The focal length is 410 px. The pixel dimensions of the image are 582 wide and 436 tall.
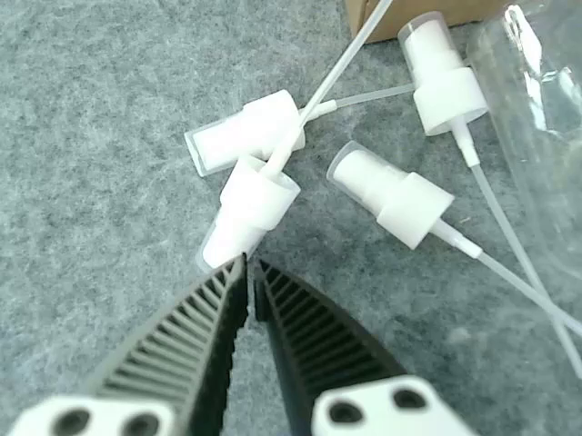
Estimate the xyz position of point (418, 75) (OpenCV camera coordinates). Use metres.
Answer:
(0.047, -0.050, 0.147)

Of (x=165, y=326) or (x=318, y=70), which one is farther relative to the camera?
(x=318, y=70)

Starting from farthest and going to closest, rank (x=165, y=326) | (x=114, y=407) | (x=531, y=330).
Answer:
(x=531, y=330) > (x=165, y=326) > (x=114, y=407)

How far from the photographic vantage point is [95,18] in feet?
0.541

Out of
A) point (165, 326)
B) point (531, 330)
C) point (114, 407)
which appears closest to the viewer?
point (114, 407)

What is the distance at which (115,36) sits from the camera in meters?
0.164

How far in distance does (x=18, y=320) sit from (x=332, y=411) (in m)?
0.128

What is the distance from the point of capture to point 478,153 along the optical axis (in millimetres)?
153

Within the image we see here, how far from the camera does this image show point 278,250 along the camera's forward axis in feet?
0.498

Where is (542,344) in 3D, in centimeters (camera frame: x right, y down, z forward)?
(8.7, 4.4, 14.1)

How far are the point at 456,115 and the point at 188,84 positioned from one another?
0.321ft

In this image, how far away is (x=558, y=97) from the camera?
0.148m

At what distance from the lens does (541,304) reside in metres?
0.145

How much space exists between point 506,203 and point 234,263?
0.327 ft

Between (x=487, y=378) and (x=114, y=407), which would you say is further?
(x=487, y=378)

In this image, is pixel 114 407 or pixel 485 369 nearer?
pixel 114 407

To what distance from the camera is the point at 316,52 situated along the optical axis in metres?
0.161

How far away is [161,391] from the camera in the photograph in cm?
8.4

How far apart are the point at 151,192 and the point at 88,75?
2.09 inches

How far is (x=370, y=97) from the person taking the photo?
15.6 centimetres

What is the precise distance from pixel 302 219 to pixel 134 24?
102 millimetres

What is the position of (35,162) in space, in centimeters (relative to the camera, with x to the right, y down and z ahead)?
(-9.5, -2.0, 15.8)

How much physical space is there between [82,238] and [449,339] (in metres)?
0.137
